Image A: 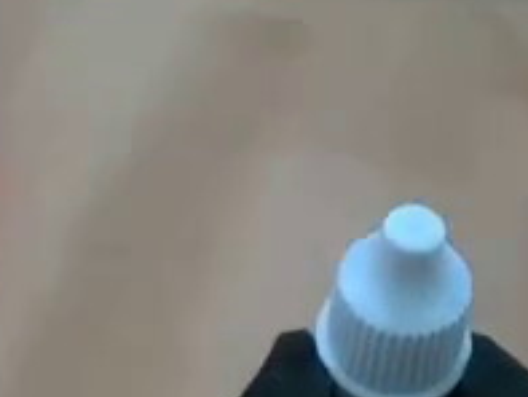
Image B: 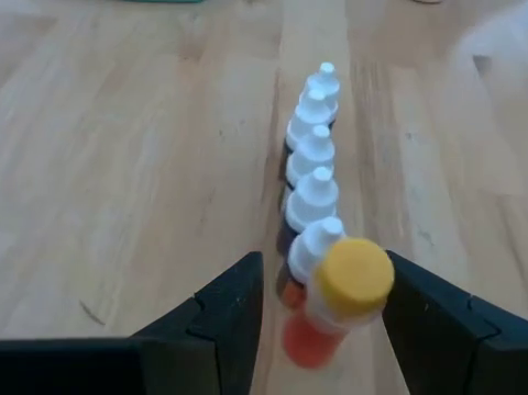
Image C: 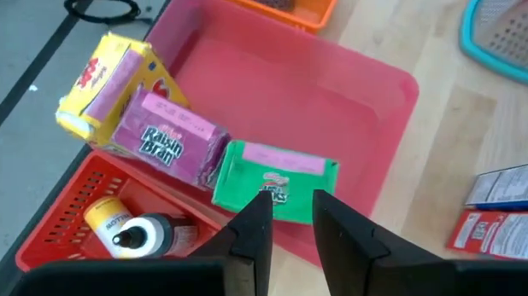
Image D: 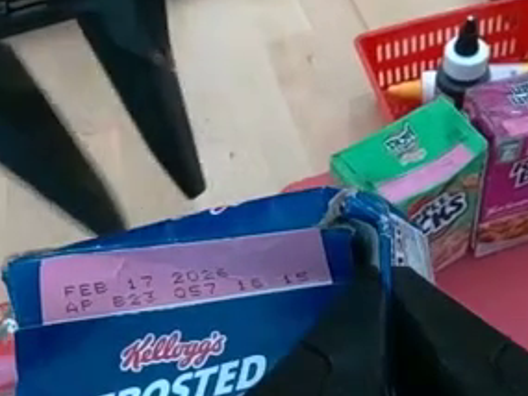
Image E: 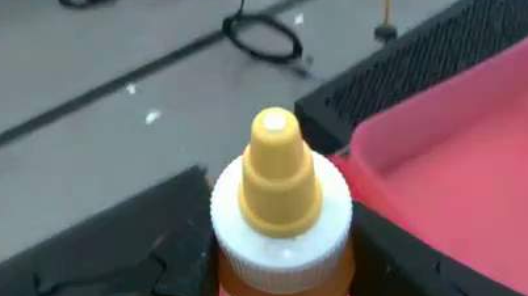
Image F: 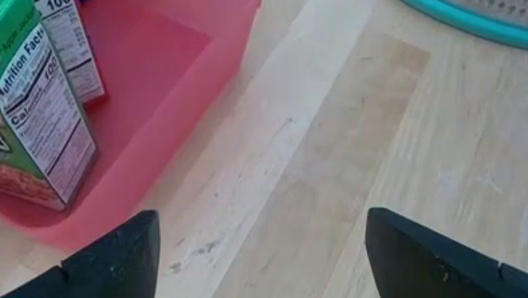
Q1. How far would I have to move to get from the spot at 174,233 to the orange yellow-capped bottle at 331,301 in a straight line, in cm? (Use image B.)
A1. 9.0 cm

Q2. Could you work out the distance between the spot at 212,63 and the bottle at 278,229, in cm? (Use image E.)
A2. 150.3 cm

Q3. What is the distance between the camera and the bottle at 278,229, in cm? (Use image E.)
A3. 8.3 cm

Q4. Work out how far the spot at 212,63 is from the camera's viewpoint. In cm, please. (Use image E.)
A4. 153.8 cm

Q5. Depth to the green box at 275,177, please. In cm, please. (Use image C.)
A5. 17.4 cm

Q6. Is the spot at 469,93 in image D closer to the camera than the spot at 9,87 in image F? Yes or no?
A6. no

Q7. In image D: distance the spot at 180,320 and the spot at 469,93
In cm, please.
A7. 25.2 cm

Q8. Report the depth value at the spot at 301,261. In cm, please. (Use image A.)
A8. 25.9 cm

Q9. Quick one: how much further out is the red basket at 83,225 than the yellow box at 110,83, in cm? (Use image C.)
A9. 8.8 cm

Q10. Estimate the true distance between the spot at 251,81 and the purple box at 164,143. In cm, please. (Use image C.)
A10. 16.7 cm

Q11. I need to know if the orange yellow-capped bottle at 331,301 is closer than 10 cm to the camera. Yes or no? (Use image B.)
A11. yes

